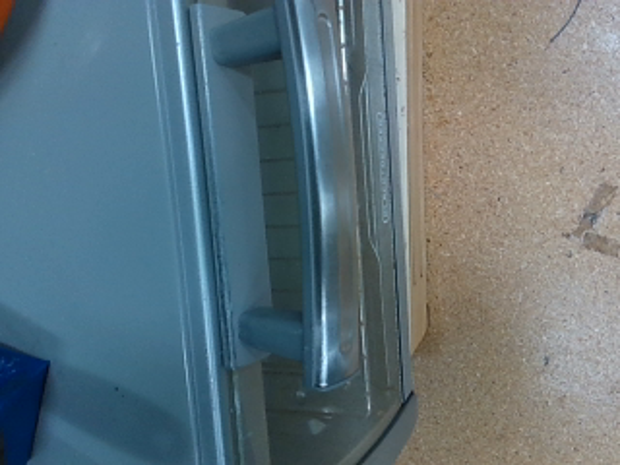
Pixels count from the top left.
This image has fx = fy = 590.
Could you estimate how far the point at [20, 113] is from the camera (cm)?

around 22.7 cm

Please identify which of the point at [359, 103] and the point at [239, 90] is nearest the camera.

the point at [239, 90]

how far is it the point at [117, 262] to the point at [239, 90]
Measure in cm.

around 7.9 cm

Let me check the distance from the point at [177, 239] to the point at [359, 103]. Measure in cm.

around 16.6 cm

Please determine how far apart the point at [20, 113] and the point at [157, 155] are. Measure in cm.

around 6.2 cm

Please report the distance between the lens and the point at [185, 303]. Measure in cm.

around 21.6 cm

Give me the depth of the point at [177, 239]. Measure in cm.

around 21.3 cm

